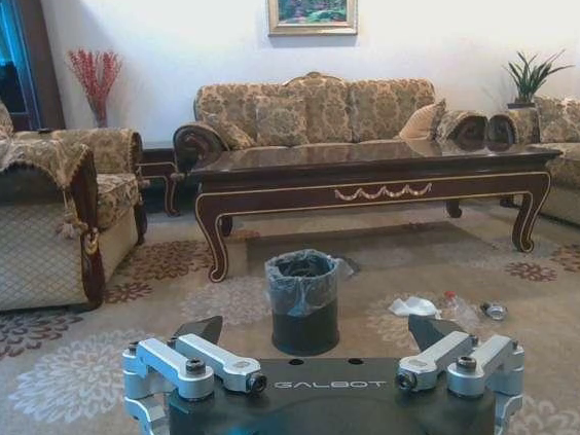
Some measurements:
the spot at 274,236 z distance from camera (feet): 8
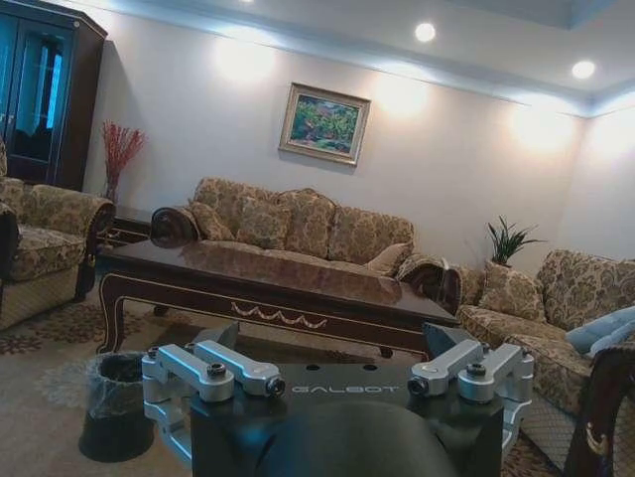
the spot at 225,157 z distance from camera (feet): 13
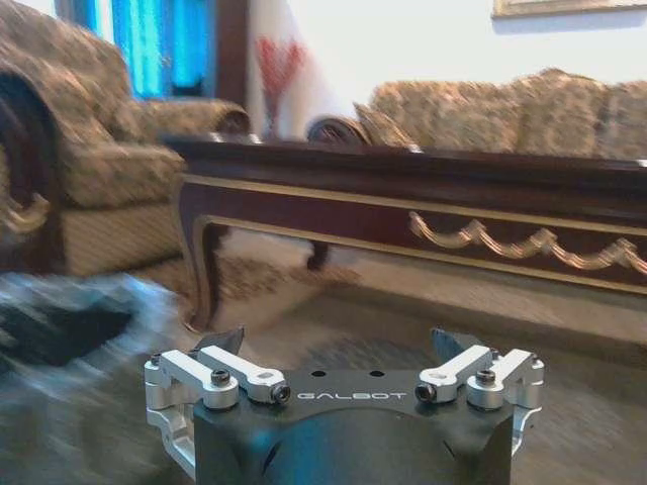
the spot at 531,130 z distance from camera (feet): 7
